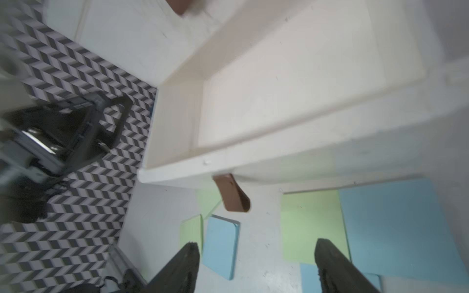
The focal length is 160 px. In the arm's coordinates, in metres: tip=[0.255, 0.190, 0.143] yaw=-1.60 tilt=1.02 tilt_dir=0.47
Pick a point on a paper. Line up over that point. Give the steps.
Paper: at (311, 220)
Spot straight below the gripper: (315, 234)
Offset right in the picture ≈ -0.002 m
Offset up in the picture ≈ 0.015 m
Picture right, in the arm's axes = (cos(yaw), sin(yaw)) = (cos(-1.60), sin(-1.60)) = (-0.029, -1.000)
Picture up, in the arm's axes = (-sin(yaw), cos(yaw)) = (1.000, -0.029)
Move = offset right × picture right + offset up × picture up = -0.002 × (-0.029, -1.000) + 0.015 × (1.000, -0.029) = (0.015, 0.002) m
New position = tip + move = (0.255, 0.190) + (0.015, 0.002) = (0.270, 0.192) m
Length of the move = √(0.015² + 0.002²) = 0.015 m
Lined up before the move (within 0.02 m)? 0.015 < 0.02, so yes
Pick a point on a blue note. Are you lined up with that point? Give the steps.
Blue note: at (220, 245)
Spot straight below the gripper: (315, 234)
Offset right in the picture ≈ -0.156 m
Offset up in the picture ≈ -0.024 m
Picture right, in the arm's axes = (cos(yaw), sin(yaw)) = (cos(-1.60), sin(-1.60)) = (-0.029, -1.000)
Picture up, in the arm's axes = (-sin(yaw), cos(yaw)) = (1.000, -0.029)
Move = offset right × picture right + offset up × picture up = -0.156 × (-0.029, -1.000) + (-0.024) × (1.000, -0.029) = (-0.019, 0.157) m
New position = tip + move = (0.255, 0.190) + (-0.019, 0.157) = (0.236, 0.347) m
Length of the move = √((-0.019)² + 0.157²) = 0.158 m
Lined up (within 0.02 m)? 0.158 ≥ 0.02, so no
